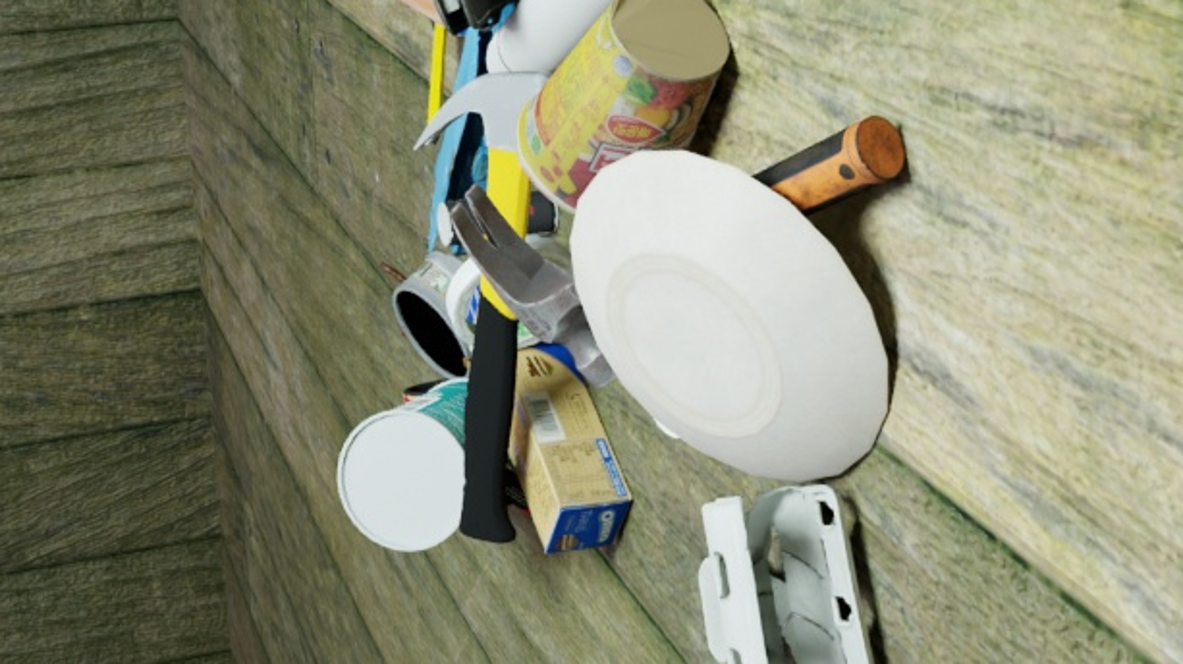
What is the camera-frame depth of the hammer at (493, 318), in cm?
116.0
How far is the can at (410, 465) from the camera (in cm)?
130.2
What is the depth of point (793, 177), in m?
0.888
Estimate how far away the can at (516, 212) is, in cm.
124.8
